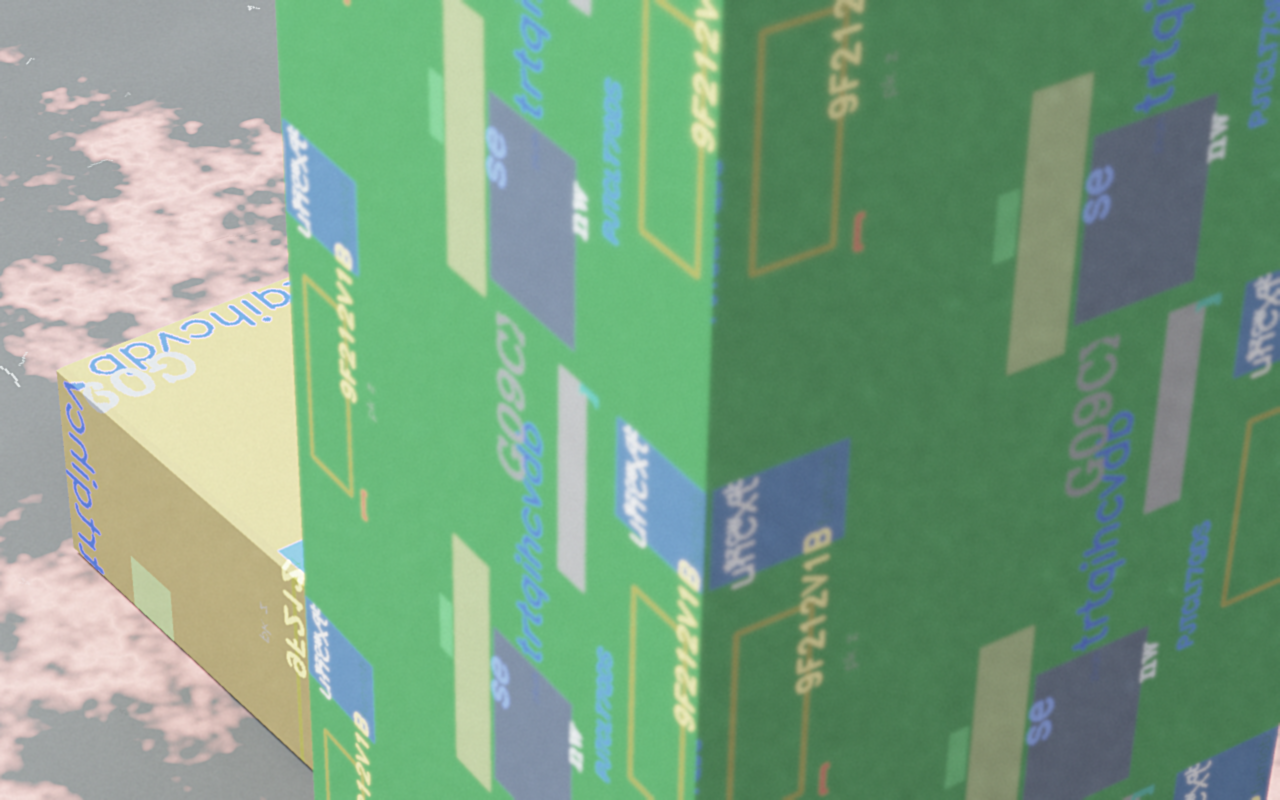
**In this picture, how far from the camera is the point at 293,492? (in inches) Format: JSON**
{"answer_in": 16.6}

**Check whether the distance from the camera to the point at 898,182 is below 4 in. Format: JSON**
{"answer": false}

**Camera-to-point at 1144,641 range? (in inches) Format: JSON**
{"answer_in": 12.3}

